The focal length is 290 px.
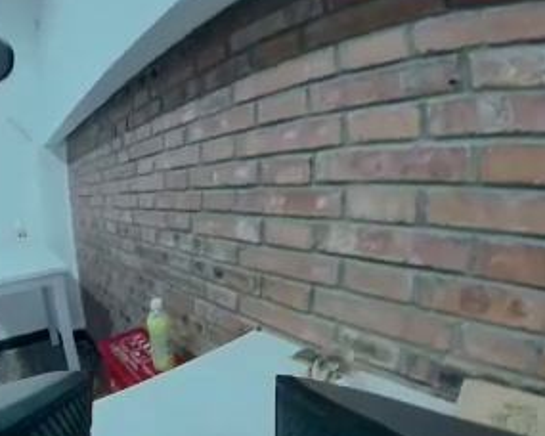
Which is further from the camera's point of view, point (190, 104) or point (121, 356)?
point (121, 356)

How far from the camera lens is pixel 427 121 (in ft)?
1.279

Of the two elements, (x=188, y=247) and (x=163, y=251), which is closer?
(x=188, y=247)

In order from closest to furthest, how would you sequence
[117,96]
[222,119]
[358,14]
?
[358,14] → [222,119] → [117,96]

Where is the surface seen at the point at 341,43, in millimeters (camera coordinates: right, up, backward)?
(122, 280, -448)

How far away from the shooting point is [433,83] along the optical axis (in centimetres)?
37.8

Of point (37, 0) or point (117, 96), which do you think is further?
point (37, 0)

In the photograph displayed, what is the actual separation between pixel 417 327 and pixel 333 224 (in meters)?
0.204

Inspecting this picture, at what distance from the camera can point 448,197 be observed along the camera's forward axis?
1.258 feet

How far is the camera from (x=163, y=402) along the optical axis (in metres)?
0.346

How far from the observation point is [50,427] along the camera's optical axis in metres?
0.049

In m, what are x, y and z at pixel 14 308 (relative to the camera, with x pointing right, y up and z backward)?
(-1.693, -0.610, -1.362)

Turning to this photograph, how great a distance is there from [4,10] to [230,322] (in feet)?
8.007

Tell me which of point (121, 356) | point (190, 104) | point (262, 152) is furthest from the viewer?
point (121, 356)

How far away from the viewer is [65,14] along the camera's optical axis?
3.137 ft

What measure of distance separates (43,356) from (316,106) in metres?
2.076

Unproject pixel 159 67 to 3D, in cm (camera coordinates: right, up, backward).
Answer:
(-31.4, 46.0, -77.2)

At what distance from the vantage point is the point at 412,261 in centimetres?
41.8

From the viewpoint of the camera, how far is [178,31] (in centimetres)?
58.7

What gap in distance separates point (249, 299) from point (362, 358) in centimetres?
26.5

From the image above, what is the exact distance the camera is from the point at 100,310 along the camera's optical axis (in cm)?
138.7

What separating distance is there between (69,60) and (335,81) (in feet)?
3.679

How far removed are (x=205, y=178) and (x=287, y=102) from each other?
275 mm
